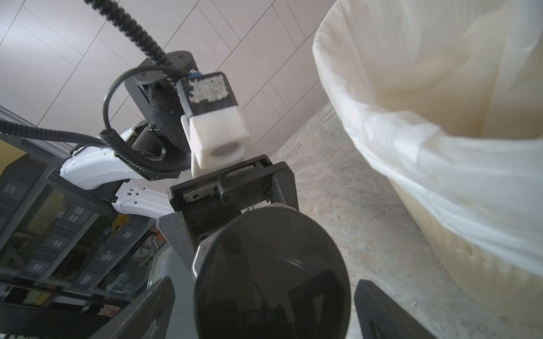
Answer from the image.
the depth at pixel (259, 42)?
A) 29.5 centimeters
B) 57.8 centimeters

B

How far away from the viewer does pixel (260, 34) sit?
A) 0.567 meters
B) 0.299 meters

A

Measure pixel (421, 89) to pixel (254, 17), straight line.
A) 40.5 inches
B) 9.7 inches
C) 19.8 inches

C

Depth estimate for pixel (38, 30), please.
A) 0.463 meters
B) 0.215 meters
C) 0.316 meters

A

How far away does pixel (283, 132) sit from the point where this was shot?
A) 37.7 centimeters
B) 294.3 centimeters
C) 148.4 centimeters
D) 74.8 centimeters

D

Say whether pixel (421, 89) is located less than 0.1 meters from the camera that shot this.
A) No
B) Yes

A

